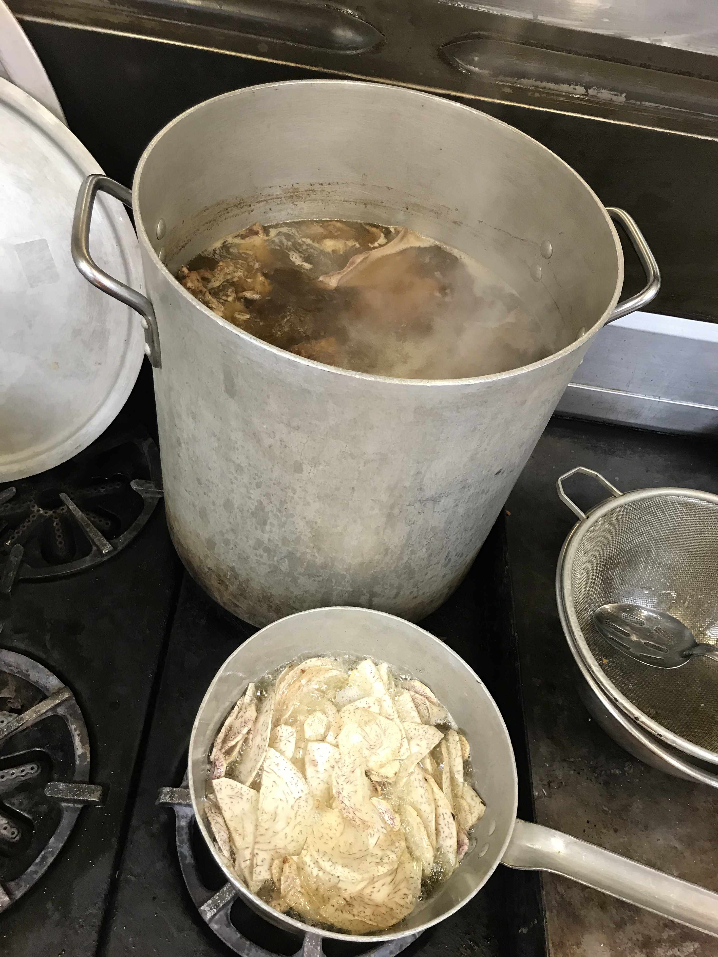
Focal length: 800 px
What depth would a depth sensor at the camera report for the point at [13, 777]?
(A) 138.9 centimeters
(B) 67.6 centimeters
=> (B) 67.6 centimeters
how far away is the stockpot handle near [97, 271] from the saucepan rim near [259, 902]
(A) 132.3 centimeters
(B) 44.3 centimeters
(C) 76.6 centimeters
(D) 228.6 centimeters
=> (B) 44.3 centimeters
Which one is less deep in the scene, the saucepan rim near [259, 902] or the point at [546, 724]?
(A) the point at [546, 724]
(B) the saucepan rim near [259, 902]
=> (B) the saucepan rim near [259, 902]
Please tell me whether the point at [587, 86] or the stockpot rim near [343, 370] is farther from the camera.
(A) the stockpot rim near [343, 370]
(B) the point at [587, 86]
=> (B) the point at [587, 86]
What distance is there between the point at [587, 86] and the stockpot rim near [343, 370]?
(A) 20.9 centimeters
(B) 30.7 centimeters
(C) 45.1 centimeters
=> (C) 45.1 centimeters
